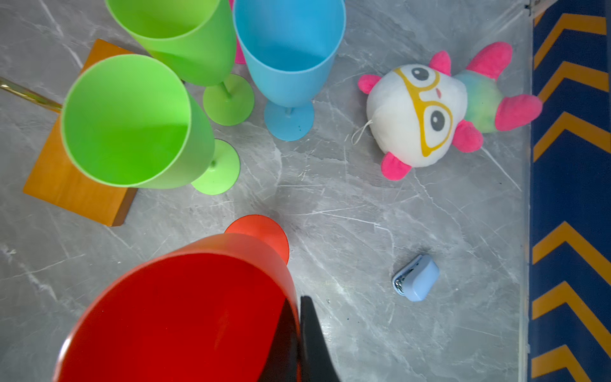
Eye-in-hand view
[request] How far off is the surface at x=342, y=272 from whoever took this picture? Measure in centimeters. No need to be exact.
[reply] Looks like 30 cm.
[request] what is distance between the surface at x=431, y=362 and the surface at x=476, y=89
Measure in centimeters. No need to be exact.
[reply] I get 34 cm.
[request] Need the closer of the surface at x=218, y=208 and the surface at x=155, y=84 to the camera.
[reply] The surface at x=155, y=84 is nearer the lens.
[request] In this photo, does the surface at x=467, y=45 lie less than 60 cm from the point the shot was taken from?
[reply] Yes
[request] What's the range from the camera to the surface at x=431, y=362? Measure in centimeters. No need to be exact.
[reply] The surface at x=431, y=362 sits about 29 cm away.
